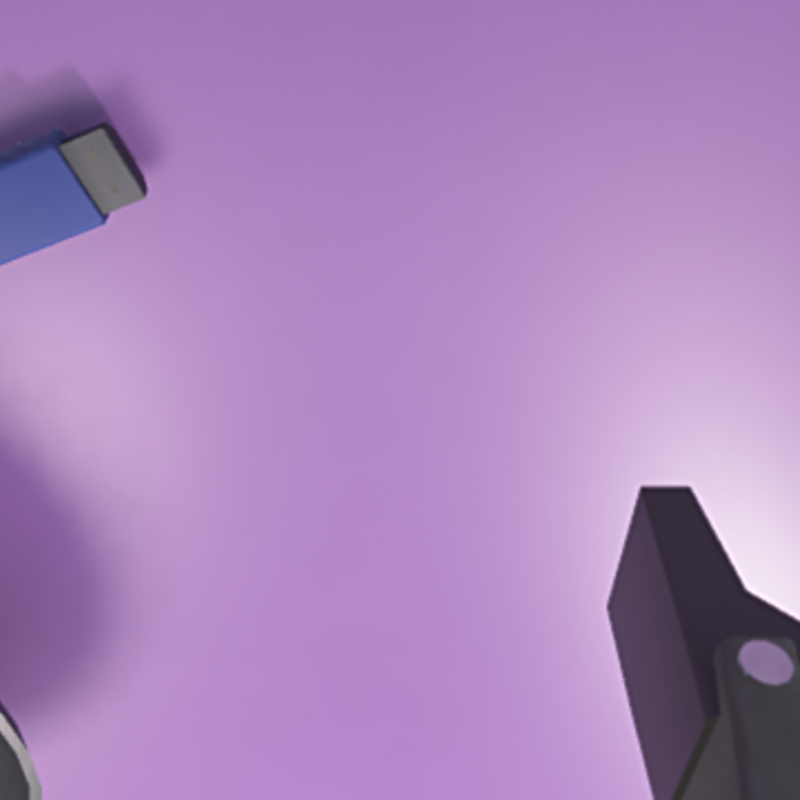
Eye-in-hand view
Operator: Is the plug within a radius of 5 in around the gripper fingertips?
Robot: yep
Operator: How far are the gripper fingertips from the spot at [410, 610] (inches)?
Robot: Around 5.8 in to the spot at [410, 610].
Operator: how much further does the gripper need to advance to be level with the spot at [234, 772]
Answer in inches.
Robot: Still 3.2 in.
